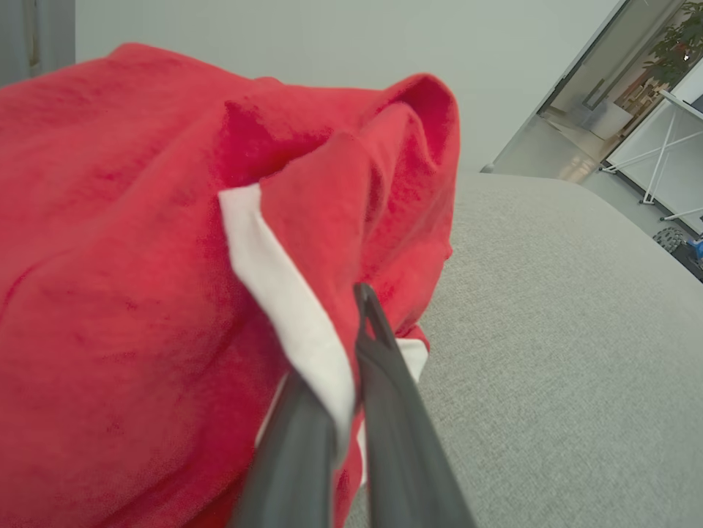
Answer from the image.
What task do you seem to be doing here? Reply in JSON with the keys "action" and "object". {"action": "gripping or handling", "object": "cloth"}
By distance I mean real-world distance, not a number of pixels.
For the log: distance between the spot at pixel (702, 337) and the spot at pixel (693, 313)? 6.5 cm
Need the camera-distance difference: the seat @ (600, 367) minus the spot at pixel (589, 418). 5.1 cm
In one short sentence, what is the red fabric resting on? The red fabric is resting on a grey, cushioned-looking surface.
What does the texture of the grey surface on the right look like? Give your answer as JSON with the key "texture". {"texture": "finely speckled, like woven fabric"}
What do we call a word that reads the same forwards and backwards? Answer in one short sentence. It is called a palindrome.
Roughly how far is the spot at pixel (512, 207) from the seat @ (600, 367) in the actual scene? 25.6 cm
